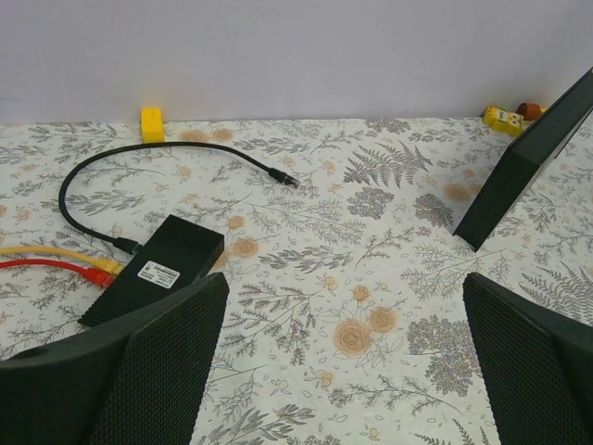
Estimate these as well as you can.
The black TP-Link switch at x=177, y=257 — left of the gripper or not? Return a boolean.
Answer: true
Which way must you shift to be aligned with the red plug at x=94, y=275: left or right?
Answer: left
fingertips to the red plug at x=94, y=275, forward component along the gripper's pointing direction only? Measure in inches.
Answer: 5.1 in
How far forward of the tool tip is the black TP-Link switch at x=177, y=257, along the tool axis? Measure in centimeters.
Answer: 15.6 cm
